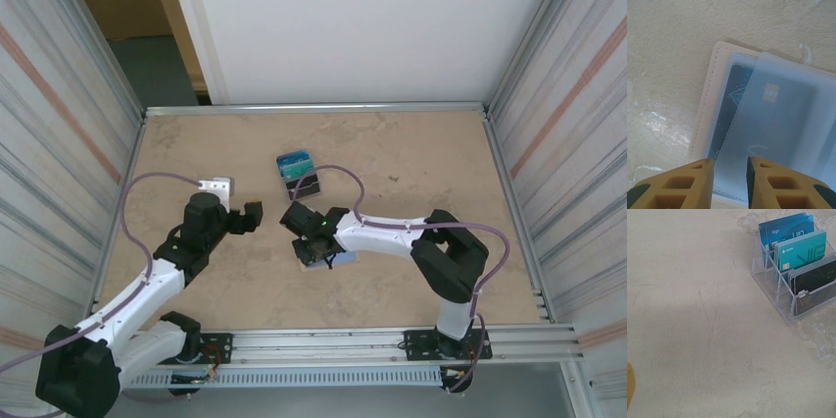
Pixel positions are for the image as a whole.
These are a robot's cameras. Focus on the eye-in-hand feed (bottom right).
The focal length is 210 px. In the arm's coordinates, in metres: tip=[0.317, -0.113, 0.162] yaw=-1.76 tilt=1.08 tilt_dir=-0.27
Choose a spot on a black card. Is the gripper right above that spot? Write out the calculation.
Black card: at (818, 275)
Going straight down, the gripper lands at: (712, 408)
Offset right in the image ≈ 0.125 m
Offset up in the image ≈ 0.149 m
Image right, in the arm's axes = (cos(yaw), sin(yaw)) = (cos(-1.76), sin(-1.76)) = (-0.188, -0.982)
Image up, in the arm's axes = (-sin(yaw), cos(yaw)) = (0.982, -0.188)
Move = offset right · image right + offset up · image up = 0.125 · (-0.188, -0.982) + 0.149 · (0.982, -0.188) = (0.123, -0.151) m
New position = tip + move = (0.317, -0.113) + (0.123, -0.151) = (0.440, -0.264) m
Distance to move = √(0.123² + (-0.151)²) = 0.195 m
Lined up (within 0.02 m)? 0.195 ≥ 0.02, so no
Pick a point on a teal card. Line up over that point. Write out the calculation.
Teal card: at (802, 252)
Going straight down, the gripper lands at: (712, 408)
Offset right in the image ≈ 0.106 m
Offset up in the image ≈ 0.182 m
Image right, in the arm's axes = (cos(yaw), sin(yaw)) = (cos(-1.76), sin(-1.76)) = (-0.188, -0.982)
Image up, in the arm's axes = (-sin(yaw), cos(yaw)) = (0.982, -0.188)
Move = offset right · image right + offset up · image up = 0.106 · (-0.188, -0.982) + 0.182 · (0.982, -0.188) = (0.159, -0.138) m
New position = tip + move = (0.317, -0.113) + (0.159, -0.138) = (0.476, -0.251) m
Distance to move = √(0.159² + (-0.138)²) = 0.211 m
Lined up to begin with (within 0.02 m)? 0.211 ≥ 0.02, so no
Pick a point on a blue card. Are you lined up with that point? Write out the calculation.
Blue card: at (788, 227)
Going straight down, the gripper lands at: (712, 408)
Offset right in the image ≈ 0.086 m
Offset up in the image ≈ 0.212 m
Image right, in the arm's axes = (cos(yaw), sin(yaw)) = (cos(-1.76), sin(-1.76)) = (-0.188, -0.982)
Image up, in the arm's axes = (-sin(yaw), cos(yaw)) = (0.982, -0.188)
Move = offset right · image right + offset up · image up = 0.086 · (-0.188, -0.982) + 0.212 · (0.982, -0.188) = (0.192, -0.124) m
New position = tip + move = (0.317, -0.113) + (0.192, -0.124) = (0.509, -0.237) m
Distance to move = √(0.192² + (-0.124)²) = 0.229 m
Lined up (within 0.02 m)? 0.229 ≥ 0.02, so no
